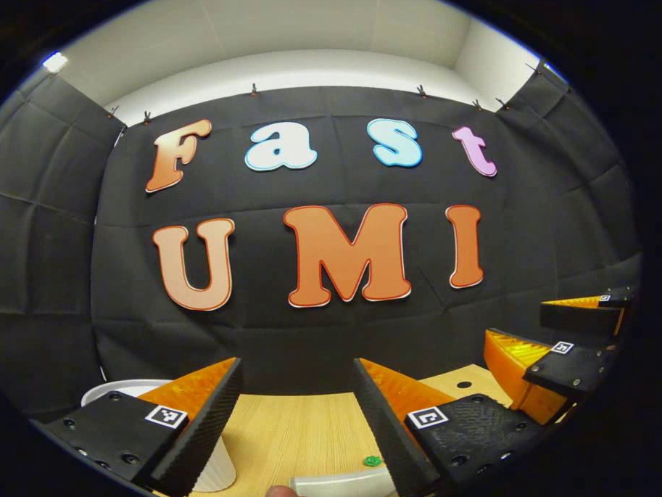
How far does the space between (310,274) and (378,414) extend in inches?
23.22

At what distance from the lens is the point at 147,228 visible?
0.641 metres

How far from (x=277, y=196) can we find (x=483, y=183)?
867 millimetres

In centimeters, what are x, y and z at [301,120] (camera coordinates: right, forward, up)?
(-8.4, 71.6, 52.3)

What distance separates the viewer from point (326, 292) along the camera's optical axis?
2.209 ft

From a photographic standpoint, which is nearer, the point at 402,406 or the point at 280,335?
the point at 402,406

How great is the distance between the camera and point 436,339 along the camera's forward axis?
0.734m

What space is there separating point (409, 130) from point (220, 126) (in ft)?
2.372

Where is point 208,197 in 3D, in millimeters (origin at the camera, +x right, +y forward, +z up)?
(-396, 669, 195)

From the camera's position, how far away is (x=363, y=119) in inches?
29.02

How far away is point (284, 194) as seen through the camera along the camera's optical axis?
68.1 centimetres

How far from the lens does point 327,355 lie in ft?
2.205

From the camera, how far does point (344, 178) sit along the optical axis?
708 mm

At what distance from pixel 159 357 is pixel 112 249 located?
0.507m

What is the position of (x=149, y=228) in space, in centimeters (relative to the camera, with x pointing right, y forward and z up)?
(-64.5, 64.2, 8.8)

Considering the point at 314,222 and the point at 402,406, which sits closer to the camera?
the point at 402,406

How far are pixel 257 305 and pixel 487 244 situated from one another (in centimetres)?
90.9

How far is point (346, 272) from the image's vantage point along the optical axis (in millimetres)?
684

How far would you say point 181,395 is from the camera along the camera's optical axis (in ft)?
0.248

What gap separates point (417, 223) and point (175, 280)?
82.8cm

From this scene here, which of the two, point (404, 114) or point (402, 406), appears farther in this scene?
point (404, 114)
